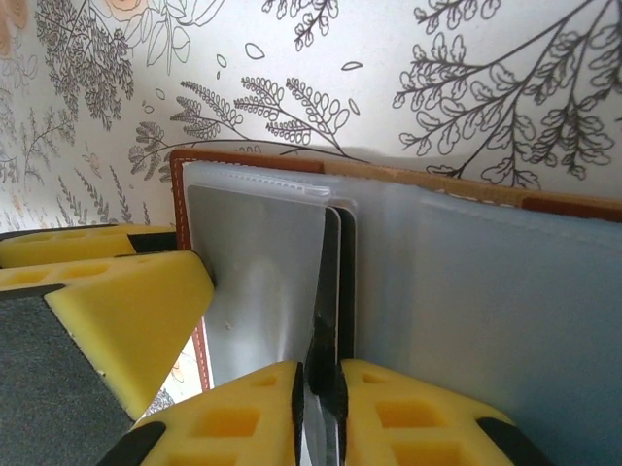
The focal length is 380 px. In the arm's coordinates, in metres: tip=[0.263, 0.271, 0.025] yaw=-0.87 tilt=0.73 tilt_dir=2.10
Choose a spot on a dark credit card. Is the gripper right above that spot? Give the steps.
Dark credit card: pixel (330, 291)
Going straight down, the gripper lands at: (318, 377)
Offset right in the image ≈ 0.005 m
Offset up in the image ≈ 0.026 m
Image right, in the arm's axes = (cos(yaw), sin(yaw)) = (cos(-0.87), sin(-0.87)) = (0.645, -0.764)
Image up, in the arm's axes = (-sin(yaw), cos(yaw)) = (0.764, 0.645)
Move = offset right × image right + offset up × image up = 0.005 × (0.645, -0.764) + 0.026 × (0.764, 0.645) = (0.023, 0.013) m
Target = tip + move = (0.263, 0.271) + (0.023, 0.013) = (0.286, 0.284) m
Distance to move = √(0.023² + 0.013²) = 0.026 m
Lined up (within 0.02 m)? 0.026 ≥ 0.02, so no
